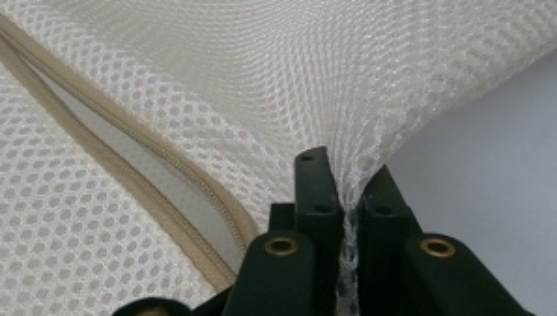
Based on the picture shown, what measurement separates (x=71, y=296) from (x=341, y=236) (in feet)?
0.297

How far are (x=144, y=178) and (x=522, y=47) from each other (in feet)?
0.419

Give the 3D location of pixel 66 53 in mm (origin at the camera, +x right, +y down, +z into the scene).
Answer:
(-88, -44, 175)

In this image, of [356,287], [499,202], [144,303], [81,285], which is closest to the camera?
[144,303]

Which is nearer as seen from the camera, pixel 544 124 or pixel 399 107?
pixel 399 107

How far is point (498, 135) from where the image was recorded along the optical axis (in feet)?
0.599

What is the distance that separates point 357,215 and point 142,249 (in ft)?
0.251

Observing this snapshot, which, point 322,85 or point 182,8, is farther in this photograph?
point 182,8

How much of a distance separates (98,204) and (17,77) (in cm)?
8.0

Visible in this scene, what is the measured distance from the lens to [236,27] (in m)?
0.206

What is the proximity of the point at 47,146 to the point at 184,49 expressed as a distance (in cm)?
7.1

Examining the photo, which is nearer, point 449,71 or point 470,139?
point 449,71

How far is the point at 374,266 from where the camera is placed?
0.077m

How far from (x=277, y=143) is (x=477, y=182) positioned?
95 millimetres

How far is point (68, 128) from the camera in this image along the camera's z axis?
16.7 cm

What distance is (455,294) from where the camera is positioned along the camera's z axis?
0.057m

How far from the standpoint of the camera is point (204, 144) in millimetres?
139

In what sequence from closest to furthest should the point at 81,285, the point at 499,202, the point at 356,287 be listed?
the point at 356,287 → the point at 81,285 → the point at 499,202

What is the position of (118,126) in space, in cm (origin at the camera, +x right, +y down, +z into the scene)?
(-6.0, -1.2, 15.8)

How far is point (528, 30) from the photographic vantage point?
11.6 cm

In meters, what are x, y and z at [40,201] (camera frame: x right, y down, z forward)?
(-0.083, 0.015, 0.145)

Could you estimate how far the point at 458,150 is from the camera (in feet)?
0.599

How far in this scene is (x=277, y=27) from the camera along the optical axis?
0.197 meters
